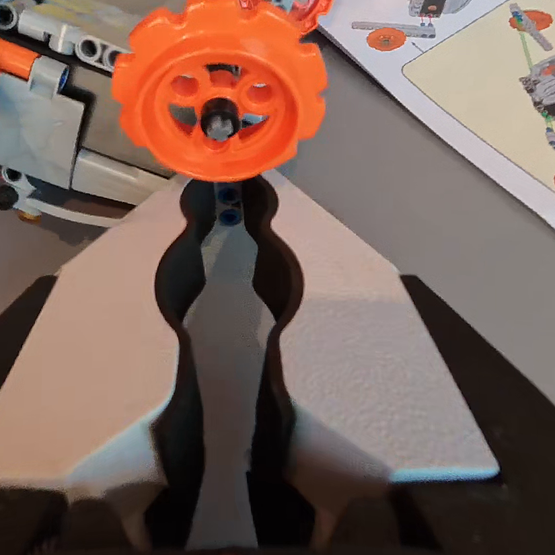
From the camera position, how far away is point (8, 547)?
5.9 cm

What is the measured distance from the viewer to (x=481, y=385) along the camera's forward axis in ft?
0.262

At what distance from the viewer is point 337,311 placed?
90 mm

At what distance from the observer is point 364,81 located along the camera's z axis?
0.714 feet
